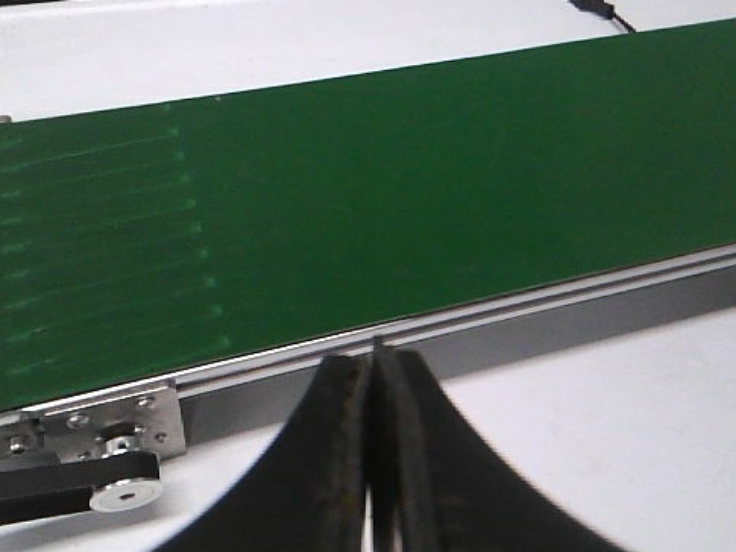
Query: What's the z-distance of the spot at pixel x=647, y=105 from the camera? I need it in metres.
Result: Depth: 0.398 m.
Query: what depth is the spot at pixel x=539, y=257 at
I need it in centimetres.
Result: About 33.5 cm from the camera.
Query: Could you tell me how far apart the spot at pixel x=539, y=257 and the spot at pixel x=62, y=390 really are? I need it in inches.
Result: About 8.1 in apart.
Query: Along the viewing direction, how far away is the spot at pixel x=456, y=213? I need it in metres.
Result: Somewhere near 0.345 m.
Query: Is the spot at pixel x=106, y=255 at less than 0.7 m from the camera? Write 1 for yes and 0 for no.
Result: 1
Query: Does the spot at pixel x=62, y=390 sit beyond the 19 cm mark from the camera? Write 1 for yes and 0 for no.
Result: 1
